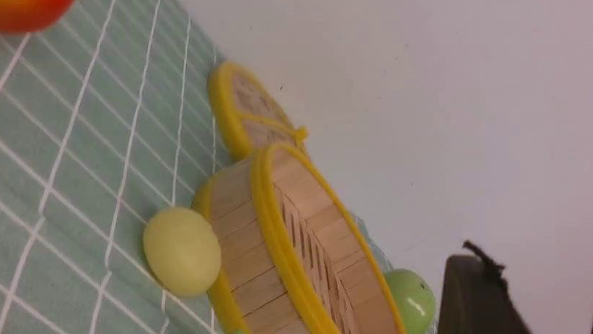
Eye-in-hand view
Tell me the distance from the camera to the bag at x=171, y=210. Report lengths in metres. not in this picture
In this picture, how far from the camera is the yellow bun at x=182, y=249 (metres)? 0.386 m
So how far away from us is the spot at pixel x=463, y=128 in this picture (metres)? 0.877 m
